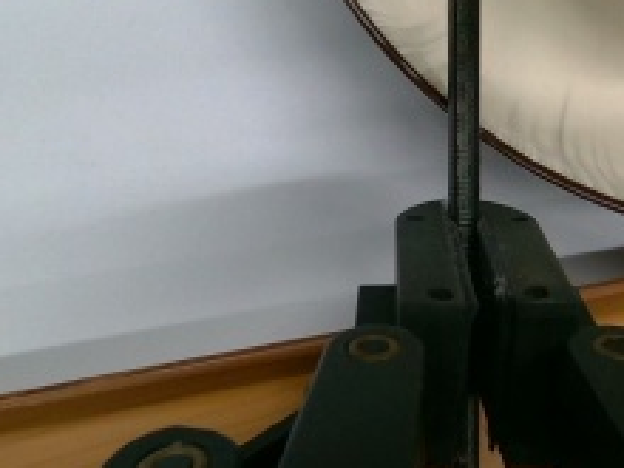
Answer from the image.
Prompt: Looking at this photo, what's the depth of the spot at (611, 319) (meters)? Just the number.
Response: 0.119

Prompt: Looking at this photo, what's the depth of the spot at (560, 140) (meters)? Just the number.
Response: 0.113

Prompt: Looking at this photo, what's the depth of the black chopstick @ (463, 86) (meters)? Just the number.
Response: 0.088

